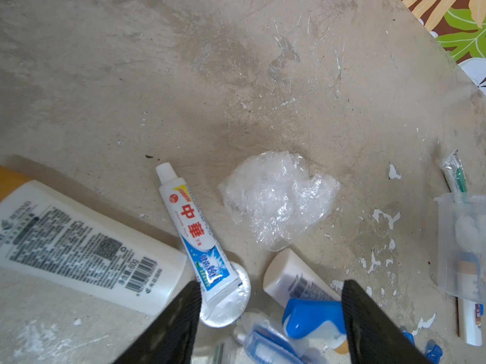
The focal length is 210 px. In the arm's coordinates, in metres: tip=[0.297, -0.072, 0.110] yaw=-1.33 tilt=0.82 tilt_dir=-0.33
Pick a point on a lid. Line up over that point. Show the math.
Lid: pixel (166, 174)
Going straight down, the gripper lands at: (223, 261)
Offset right in the image: about -0.044 m
Offset up in the image: about 0.062 m
Image right, in the arm's axes = (cos(yaw), sin(yaw)) = (cos(-1.33), sin(-1.33)) = (0.238, -0.971)
Image up, in the arm's axes = (-sin(yaw), cos(yaw)) = (0.971, 0.238)
Move = offset right * image right + offset up * image up = -0.044 * (0.238, -0.971) + 0.062 * (0.971, 0.238) = (0.050, 0.057) m
New position = tip + move = (0.297, -0.072) + (0.050, 0.057) = (0.347, -0.015) m
Distance to move = sqrt(0.050^2 + 0.057^2) = 0.076 m
Already lined up (within 0.02 m)? 0.076 >= 0.02, so no
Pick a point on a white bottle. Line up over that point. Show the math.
White bottle: pixel (41, 235)
Going straight down, the gripper lands at: (223, 261)
Offset right in the image: about -0.102 m
Offset up in the image: about 0.023 m
Image right, in the arm's axes = (cos(yaw), sin(yaw)) = (cos(-1.33), sin(-1.33)) = (0.238, -0.971)
Image up, in the arm's axes = (-sin(yaw), cos(yaw)) = (0.971, 0.238)
Move = offset right * image right + offset up * image up = -0.102 * (0.238, -0.971) + 0.023 * (0.971, 0.238) = (-0.002, 0.105) m
New position = tip + move = (0.297, -0.072) + (-0.002, 0.105) = (0.295, 0.033) m
Distance to move = sqrt((-0.002)^2 + 0.105^2) = 0.105 m
Already lined up (within 0.02 m)? 0.105 >= 0.02, so no
